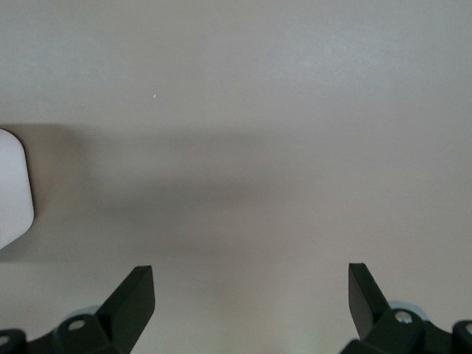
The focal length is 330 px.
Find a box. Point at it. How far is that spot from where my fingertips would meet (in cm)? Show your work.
Where the fingertips would meet: at (251, 270), depth ≈ 16.4 cm
Box: at (10, 191), depth ≈ 52.4 cm
Ahead = object depth - fingertip depth = 52.4 - 16.4 = 36.0 cm
Right of the fingertips ≈ -40.9 cm
Down from the fingertips ≈ 0.7 cm
Distance = sqrt(ahead^2 + right^2 + down^2) = sqrt(36.0^2 + (-40.9)^2 + 0.7^2) = 54.5 cm
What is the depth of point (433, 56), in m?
0.530
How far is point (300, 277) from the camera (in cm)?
60.7
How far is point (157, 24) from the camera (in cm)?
53.3
